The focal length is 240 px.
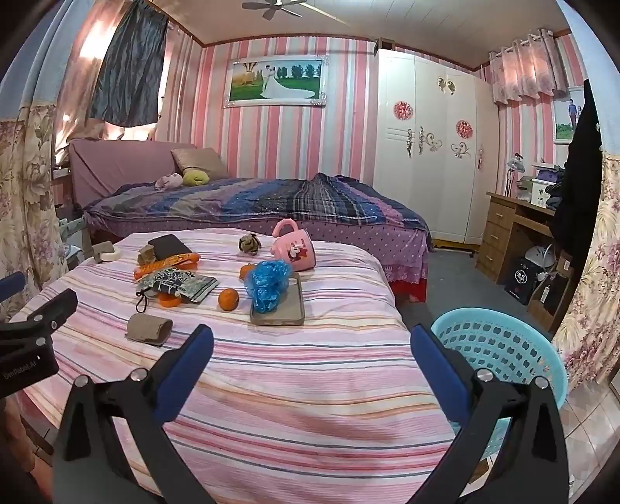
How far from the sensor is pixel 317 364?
242mm

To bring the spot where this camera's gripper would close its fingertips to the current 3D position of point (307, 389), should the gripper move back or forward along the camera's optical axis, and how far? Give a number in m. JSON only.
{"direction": "forward", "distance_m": 0.081}

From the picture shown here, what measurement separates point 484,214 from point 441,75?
166.4 cm

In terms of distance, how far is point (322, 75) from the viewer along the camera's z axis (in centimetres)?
236.0

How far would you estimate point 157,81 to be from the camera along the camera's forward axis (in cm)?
150.0

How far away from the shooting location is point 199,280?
14.64 inches

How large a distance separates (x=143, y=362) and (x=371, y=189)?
211.8 centimetres

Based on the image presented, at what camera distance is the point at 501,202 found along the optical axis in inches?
60.30

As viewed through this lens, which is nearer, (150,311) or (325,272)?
(150,311)

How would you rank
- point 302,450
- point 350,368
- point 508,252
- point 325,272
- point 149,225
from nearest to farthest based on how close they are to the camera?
point 302,450, point 350,368, point 325,272, point 149,225, point 508,252

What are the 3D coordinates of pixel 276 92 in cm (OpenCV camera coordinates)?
(-42.8, -201.7, 247.1)

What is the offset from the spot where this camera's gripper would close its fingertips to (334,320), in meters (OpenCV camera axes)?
(0.031, 0.053, 0.190)

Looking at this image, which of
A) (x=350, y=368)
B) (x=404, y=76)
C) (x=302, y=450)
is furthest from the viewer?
(x=404, y=76)

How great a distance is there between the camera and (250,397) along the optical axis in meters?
0.19

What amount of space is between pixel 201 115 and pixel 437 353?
3.50 m

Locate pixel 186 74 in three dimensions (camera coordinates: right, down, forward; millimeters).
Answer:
(-1602, -2325, 2107)

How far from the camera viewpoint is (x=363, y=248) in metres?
1.02

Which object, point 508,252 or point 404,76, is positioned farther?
point 404,76

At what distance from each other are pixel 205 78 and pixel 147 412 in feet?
12.01

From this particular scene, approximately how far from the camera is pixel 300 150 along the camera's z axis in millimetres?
2745

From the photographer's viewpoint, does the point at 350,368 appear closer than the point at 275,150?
Yes

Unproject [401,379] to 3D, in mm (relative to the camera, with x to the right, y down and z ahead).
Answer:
(96, 133, 216)

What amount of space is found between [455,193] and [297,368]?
2642 mm

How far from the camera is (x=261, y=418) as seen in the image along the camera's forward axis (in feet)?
0.57

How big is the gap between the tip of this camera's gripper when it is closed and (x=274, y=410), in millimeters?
124

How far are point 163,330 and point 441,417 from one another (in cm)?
32.5

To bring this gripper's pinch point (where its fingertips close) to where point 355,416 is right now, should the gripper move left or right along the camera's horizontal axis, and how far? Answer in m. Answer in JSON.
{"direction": "right", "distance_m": 0.040}
